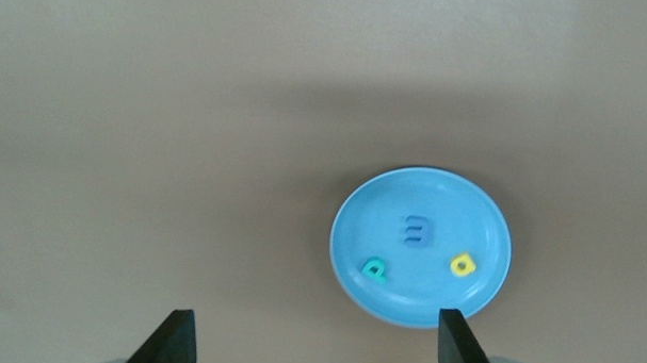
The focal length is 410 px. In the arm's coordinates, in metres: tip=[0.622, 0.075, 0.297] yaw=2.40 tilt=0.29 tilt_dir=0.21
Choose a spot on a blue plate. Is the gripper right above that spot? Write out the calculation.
Blue plate: pixel (420, 245)
Going straight down, the gripper lands at: (381, 130)
Gap right in the picture: about 0.047 m
Gap up in the picture: about -0.129 m
Picture right, in the arm's axes = (cos(yaw), sin(yaw)) = (cos(2.40), sin(2.40)) = (-0.737, 0.675)
Picture up, in the arm's axes = (-sin(yaw), cos(yaw)) = (-0.675, -0.737)
Move = gap right * picture right + gap up * picture up = 0.047 * (-0.737, 0.675) + (-0.129) * (-0.675, -0.737) = (0.052, 0.127) m
Target = tip + move = (0.622, 0.075) + (0.052, 0.127) = (0.674, 0.202) m
Length of the move = sqrt(0.052^2 + 0.127^2) = 0.137 m
Lined up (within 0.02 m)? 0.137 >= 0.02, so no
